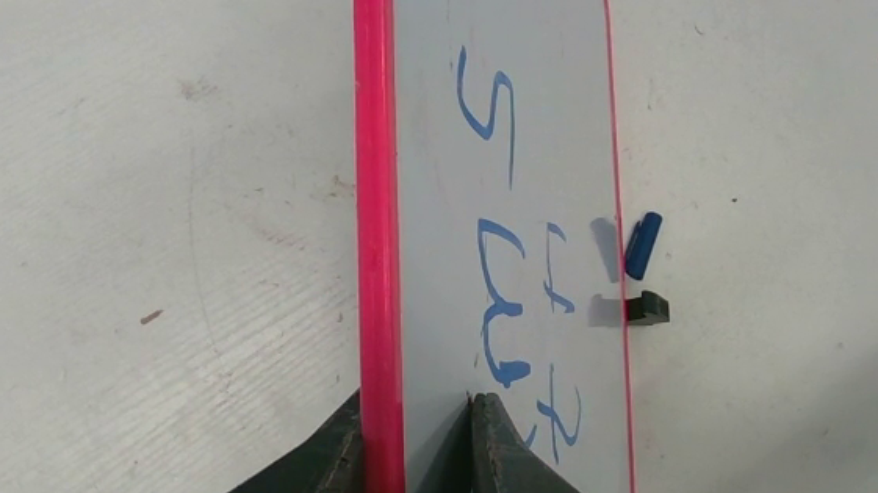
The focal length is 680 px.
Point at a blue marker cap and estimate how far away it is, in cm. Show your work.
Position in the image: (645, 232)
Endpoints: (630, 275), (652, 213)
Span in the image = √((652 − 630)² + (275 − 213)²) = 66 px
True span ≈ 4.1 cm
Depth = focal length × true span ÷ span in the image = 680 × 4.1 ÷ 66 = 42.2 cm
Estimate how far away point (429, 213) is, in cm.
13.9
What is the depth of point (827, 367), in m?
0.43
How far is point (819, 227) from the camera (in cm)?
44.3
